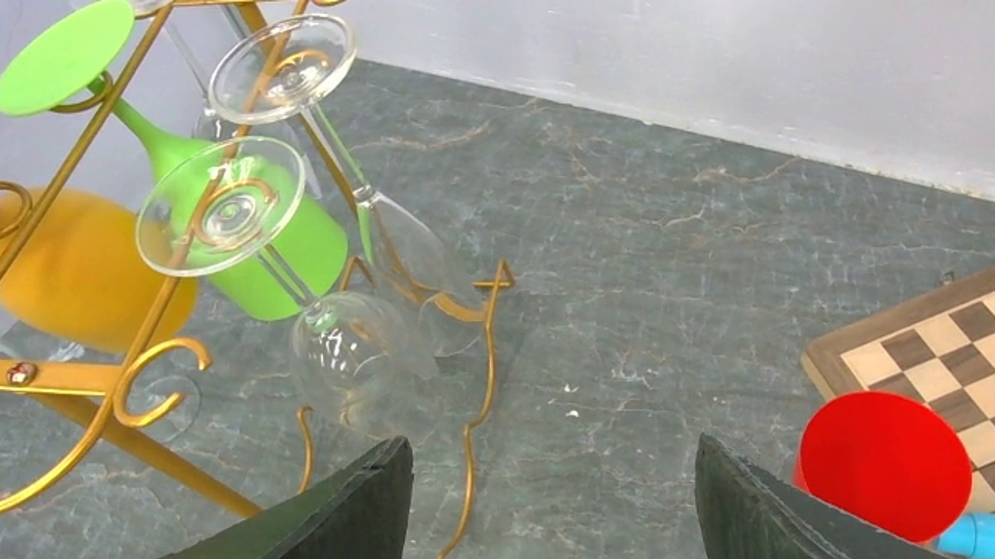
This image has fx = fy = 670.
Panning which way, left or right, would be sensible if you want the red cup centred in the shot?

right

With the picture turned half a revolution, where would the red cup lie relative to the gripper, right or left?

left

